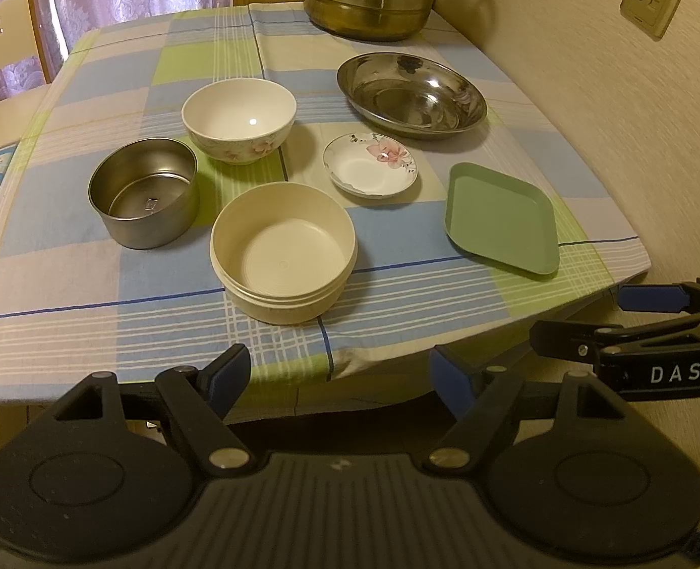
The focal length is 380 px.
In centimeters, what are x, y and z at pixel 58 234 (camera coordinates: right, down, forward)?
(-31.1, -4.7, 31.1)

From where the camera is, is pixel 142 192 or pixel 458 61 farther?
pixel 458 61

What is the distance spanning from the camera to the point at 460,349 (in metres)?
0.34

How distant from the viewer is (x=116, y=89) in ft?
1.46

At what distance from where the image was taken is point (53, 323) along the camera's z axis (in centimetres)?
26.6

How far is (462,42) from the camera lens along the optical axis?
67.0 centimetres

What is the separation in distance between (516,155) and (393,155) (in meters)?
0.20

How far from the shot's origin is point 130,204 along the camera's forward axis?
34.1cm

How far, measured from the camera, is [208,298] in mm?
309

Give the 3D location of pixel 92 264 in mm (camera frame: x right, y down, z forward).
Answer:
(-249, -15, 303)

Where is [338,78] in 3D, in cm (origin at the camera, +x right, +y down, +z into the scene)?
(-1.5, -27.5, 45.1)

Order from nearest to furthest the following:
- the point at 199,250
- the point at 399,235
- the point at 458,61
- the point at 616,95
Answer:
1. the point at 199,250
2. the point at 399,235
3. the point at 616,95
4. the point at 458,61

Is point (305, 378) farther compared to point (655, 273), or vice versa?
point (655, 273)

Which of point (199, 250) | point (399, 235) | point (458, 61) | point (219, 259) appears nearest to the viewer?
point (219, 259)

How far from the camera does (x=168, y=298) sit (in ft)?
0.99

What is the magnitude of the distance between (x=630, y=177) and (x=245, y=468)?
60.3 centimetres

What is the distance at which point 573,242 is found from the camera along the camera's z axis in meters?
0.40

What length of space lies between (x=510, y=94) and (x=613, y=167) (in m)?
0.23

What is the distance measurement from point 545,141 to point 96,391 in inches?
24.58

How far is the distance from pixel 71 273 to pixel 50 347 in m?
0.08

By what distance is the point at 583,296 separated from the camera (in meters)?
0.37

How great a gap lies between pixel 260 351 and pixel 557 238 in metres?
0.35

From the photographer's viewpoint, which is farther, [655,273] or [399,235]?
[655,273]
